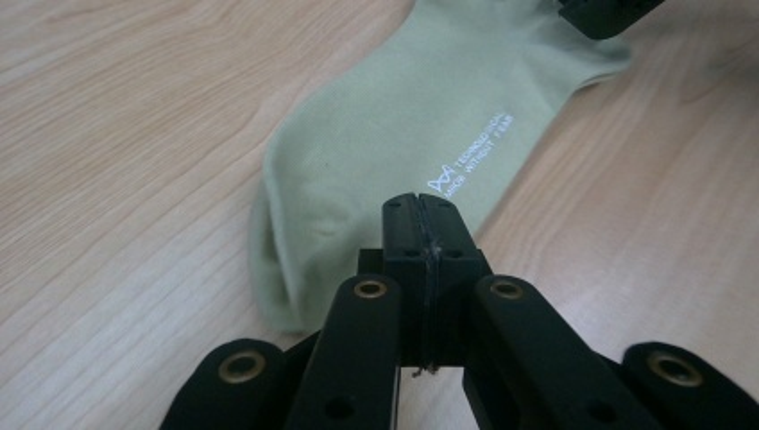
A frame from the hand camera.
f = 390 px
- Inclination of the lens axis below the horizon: 67°
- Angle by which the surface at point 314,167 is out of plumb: 88°
